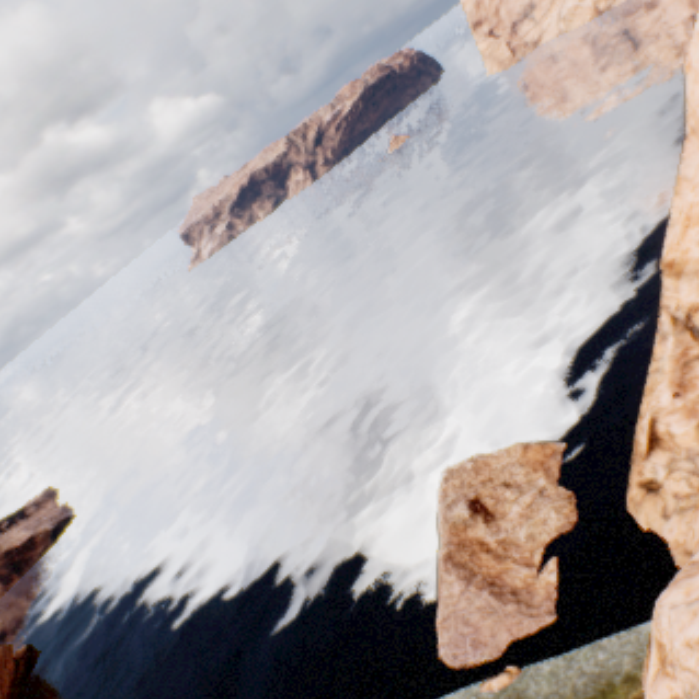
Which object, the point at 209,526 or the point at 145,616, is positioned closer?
the point at 145,616

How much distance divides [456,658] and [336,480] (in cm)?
2366

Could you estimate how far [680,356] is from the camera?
33.3m

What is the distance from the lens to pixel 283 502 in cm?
6004

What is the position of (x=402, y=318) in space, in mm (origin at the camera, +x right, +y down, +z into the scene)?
(5818, -3403, 75007)

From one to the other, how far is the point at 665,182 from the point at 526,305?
16.6 metres

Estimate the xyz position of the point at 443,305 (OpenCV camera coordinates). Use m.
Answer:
(9.67, -4.52, 70.29)

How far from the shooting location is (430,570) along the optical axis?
41.4 meters

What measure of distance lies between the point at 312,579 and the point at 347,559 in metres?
3.01

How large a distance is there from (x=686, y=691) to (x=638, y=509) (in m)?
13.9

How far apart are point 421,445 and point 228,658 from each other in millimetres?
19417

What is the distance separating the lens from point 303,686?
135 ft

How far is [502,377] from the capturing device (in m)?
52.5

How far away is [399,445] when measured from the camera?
54.7 meters

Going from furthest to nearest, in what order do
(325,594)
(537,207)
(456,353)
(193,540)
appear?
(537,207)
(193,540)
(456,353)
(325,594)

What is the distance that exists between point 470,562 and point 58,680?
141ft

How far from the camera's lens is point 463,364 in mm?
58070

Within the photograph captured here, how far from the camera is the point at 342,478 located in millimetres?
56615

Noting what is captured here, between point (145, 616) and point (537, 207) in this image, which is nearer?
point (145, 616)

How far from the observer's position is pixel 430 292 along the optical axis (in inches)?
2977

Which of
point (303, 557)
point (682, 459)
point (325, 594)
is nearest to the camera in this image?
point (682, 459)

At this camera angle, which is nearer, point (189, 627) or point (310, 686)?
point (310, 686)

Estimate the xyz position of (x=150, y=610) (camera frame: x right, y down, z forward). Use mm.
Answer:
(-16610, 21809, 60955)
